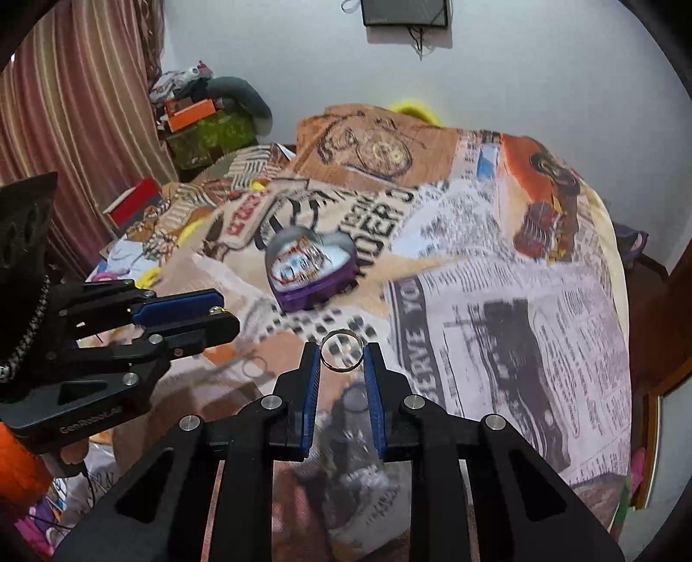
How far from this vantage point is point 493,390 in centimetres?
16.3

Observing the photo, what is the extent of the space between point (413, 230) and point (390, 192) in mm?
88

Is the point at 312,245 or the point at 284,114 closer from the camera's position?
the point at 312,245

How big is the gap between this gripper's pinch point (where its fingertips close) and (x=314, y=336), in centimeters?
7.9

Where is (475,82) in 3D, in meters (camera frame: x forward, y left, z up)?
(0.861, -0.655, 0.966)

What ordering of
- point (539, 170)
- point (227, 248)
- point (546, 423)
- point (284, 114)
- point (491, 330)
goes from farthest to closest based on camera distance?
point (284, 114) > point (539, 170) > point (227, 248) > point (491, 330) > point (546, 423)

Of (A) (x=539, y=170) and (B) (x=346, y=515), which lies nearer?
(B) (x=346, y=515)

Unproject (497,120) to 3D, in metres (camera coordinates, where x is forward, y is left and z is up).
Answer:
(0.954, -0.789, 0.817)

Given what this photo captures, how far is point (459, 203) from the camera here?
344mm

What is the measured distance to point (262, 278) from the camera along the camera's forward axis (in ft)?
1.007

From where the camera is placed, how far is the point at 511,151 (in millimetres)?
516

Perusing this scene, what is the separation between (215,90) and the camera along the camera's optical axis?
3.611ft

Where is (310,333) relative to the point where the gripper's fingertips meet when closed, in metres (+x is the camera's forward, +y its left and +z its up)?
(0.079, 0.022, -0.001)

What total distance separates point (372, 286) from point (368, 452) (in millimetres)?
162

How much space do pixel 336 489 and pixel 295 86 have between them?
1725 millimetres

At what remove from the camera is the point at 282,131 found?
1.525m

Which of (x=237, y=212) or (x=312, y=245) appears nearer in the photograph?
(x=312, y=245)

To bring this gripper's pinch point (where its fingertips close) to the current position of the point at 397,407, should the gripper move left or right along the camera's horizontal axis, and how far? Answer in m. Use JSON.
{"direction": "right", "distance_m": 0.018}

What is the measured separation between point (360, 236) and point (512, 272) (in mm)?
185

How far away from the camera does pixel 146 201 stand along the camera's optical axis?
0.955 meters

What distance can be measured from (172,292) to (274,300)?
14.9 cm

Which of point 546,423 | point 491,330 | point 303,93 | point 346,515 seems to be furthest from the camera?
point 303,93

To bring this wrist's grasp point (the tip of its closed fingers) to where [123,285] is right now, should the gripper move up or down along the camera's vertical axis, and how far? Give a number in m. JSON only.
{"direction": "up", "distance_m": 0.037}

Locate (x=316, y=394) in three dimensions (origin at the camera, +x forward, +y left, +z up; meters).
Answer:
(0.092, 0.008, -0.040)

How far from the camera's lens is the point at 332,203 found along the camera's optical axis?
1.309 ft

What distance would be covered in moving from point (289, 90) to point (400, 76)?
67.3 centimetres

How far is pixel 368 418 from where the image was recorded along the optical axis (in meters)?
0.158
